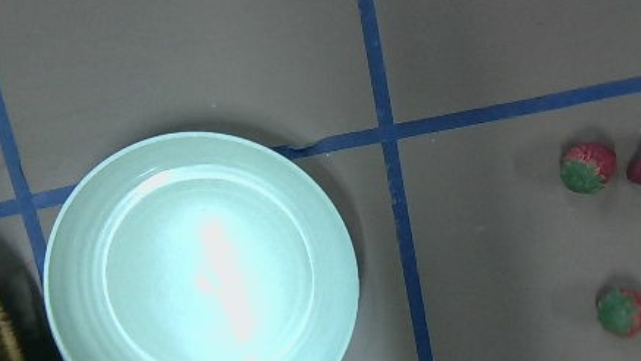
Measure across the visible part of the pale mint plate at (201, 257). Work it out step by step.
Physical size ≈ 19.6 cm
Edges: (47, 248), (354, 319)
Apparent size = √((354 - 47)² + (319 - 248)²) = 315 px
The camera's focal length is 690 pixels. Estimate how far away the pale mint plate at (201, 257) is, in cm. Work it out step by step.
Depth = focal length × physical size / apparent size = 690 × 19.6 / 315 = 42.9 cm
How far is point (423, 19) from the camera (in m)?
0.426
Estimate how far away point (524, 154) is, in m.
0.445
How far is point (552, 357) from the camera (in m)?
0.475
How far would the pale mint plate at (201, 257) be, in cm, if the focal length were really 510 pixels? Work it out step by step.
Depth = focal length × physical size / apparent size = 510 × 19.6 / 315 = 31.7 cm
